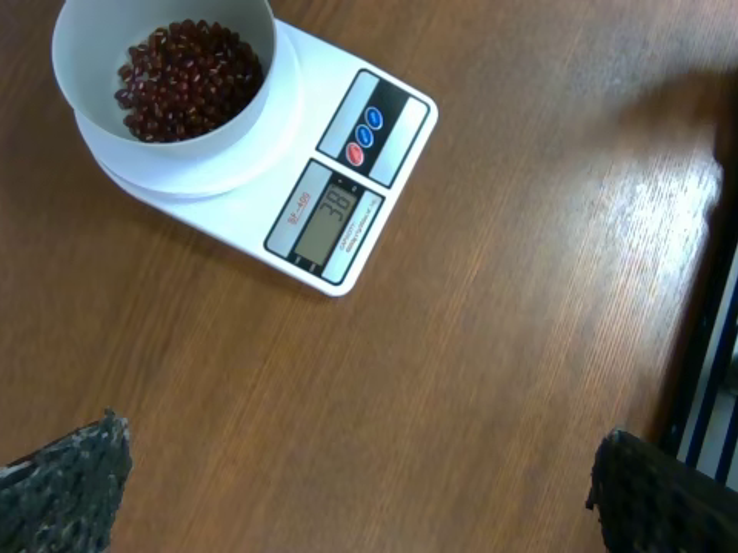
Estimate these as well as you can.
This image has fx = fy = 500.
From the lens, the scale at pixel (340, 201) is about 32.7 centimeters away.
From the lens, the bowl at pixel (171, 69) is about 30.6 centimeters away.
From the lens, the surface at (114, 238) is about 33.6 centimeters away.
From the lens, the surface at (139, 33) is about 31.1 centimeters away.
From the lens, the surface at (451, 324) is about 33.4 centimeters away.
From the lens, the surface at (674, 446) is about 31.4 centimeters away.
